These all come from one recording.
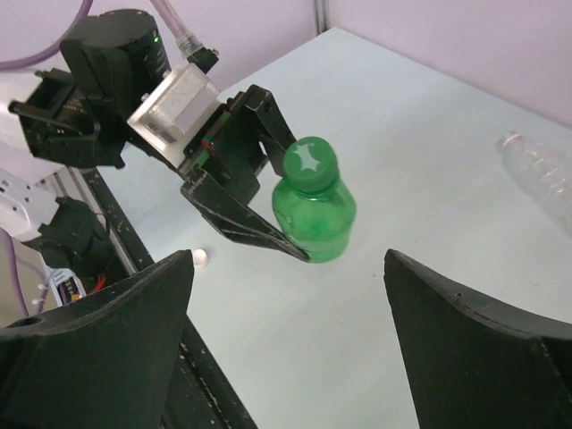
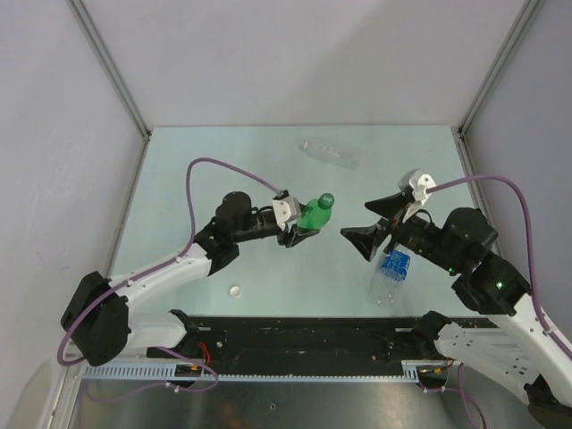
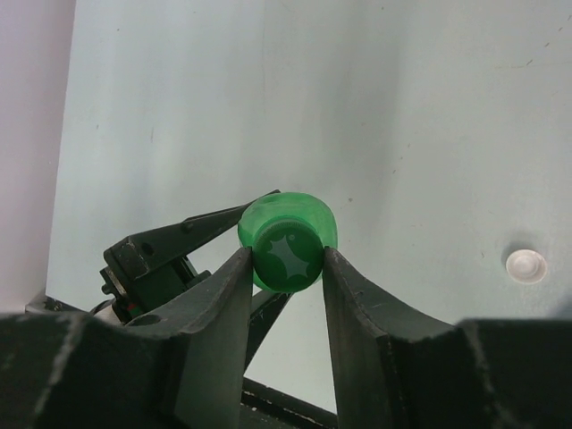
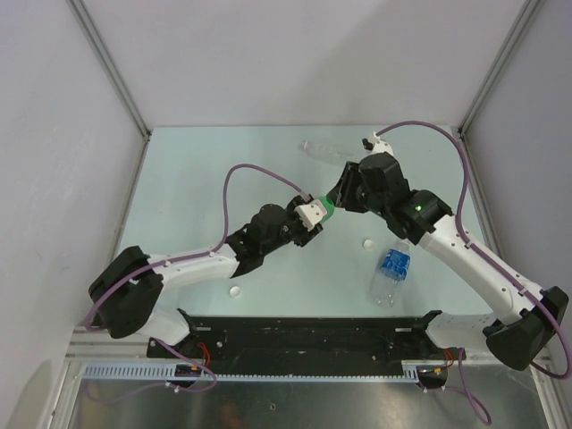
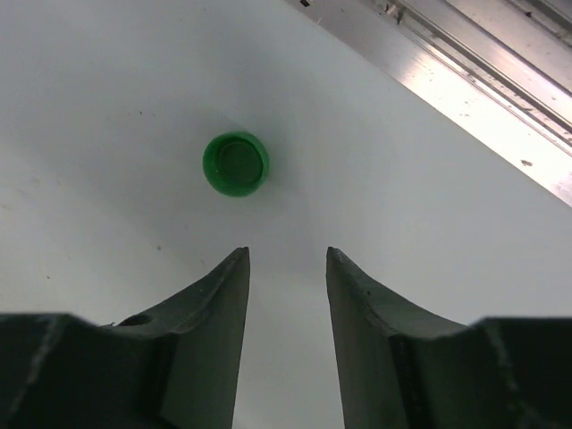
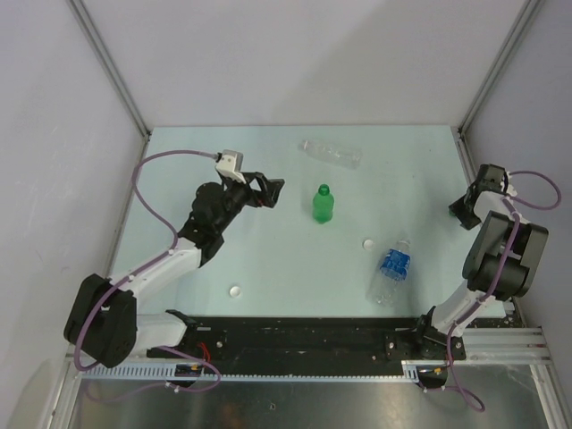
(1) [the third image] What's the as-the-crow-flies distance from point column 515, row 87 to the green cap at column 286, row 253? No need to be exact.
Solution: Around 32 centimeters.
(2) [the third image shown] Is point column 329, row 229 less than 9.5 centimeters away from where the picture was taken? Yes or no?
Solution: No.
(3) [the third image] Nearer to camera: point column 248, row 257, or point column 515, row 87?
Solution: Point column 248, row 257.
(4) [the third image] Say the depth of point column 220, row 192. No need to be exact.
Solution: Around 49 centimeters.
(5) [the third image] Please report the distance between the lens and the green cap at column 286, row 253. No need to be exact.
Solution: Around 15 centimeters.
